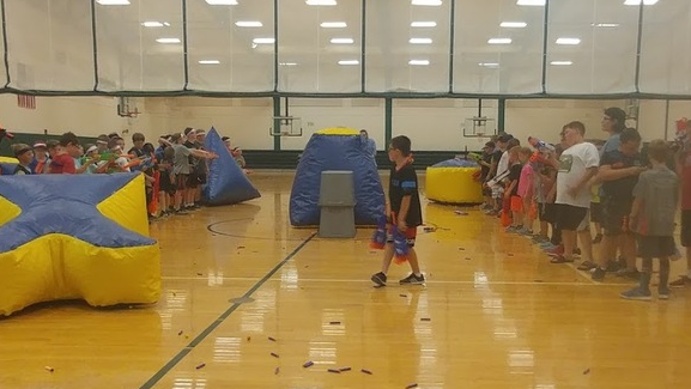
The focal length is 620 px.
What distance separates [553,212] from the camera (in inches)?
273

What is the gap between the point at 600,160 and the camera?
565cm

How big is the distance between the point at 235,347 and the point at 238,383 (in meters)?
0.61

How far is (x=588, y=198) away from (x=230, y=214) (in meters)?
7.12

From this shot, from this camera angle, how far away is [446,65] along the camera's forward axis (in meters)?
12.7

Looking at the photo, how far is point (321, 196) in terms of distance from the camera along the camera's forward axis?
8.74m

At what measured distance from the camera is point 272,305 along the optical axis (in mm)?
4935

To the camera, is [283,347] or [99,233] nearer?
[283,347]

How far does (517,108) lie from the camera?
25827 millimetres

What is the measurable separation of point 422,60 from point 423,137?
14.2 meters

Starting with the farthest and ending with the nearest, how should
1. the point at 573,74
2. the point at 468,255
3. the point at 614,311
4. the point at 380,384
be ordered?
the point at 573,74 > the point at 468,255 > the point at 614,311 > the point at 380,384

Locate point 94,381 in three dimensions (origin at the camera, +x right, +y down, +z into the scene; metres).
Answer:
(-1.32, 0.99, 3.38)

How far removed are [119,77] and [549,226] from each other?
29.1 feet

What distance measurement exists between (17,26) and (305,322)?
11188mm

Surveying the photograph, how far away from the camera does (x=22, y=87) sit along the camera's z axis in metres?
12.9

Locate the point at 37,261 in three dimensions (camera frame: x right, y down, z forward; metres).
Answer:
(-2.18, 0.48, 4.59)

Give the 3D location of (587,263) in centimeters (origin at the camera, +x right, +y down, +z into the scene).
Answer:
(251, 72, 631)

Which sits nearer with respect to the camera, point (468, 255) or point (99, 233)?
point (99, 233)

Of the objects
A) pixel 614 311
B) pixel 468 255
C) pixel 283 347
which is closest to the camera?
pixel 283 347

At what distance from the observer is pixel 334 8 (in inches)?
503

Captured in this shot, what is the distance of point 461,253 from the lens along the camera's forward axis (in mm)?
7392

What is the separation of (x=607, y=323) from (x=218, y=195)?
9.74m

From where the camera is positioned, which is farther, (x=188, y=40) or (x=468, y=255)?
(x=188, y=40)
